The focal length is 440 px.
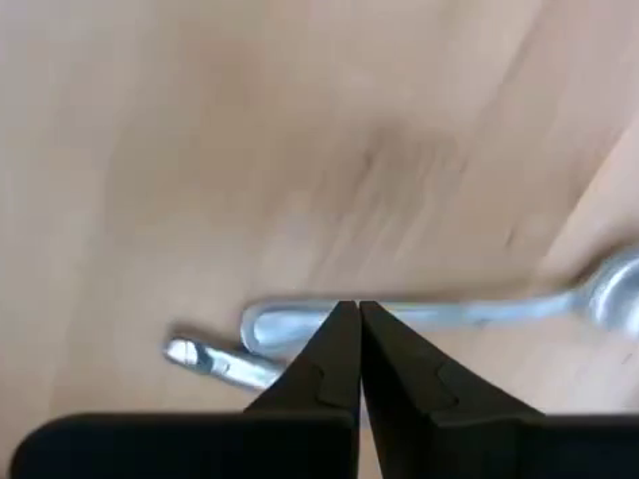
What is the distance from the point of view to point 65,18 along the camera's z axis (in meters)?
0.098

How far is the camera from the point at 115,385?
0.456 ft

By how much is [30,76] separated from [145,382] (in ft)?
0.313

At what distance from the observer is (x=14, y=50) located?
99mm

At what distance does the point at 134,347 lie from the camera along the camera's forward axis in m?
0.135

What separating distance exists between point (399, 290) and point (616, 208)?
0.255 feet

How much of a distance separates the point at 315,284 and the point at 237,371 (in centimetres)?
4.1

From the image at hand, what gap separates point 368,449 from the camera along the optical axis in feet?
0.559

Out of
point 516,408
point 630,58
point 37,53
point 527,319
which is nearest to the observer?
point 516,408

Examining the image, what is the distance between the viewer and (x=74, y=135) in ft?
0.355

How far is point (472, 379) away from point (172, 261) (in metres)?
0.090

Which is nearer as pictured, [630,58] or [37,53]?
[37,53]

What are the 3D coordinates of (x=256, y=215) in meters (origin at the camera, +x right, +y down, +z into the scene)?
(-0.018, -0.007, 0.125)

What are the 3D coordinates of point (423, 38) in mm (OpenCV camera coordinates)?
(27, -53, 114)

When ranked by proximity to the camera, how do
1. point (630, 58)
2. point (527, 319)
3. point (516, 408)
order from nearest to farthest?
point (516, 408) < point (630, 58) < point (527, 319)

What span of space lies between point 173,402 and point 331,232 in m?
0.080

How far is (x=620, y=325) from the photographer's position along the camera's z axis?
6.47 inches

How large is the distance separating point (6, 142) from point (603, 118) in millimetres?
166

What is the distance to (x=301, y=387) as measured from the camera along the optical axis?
0.063m

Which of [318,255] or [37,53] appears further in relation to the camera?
[318,255]

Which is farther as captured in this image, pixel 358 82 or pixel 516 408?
pixel 358 82

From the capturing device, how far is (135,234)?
121 millimetres

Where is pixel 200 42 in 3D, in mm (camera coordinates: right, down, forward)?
(-29, -48, 105)
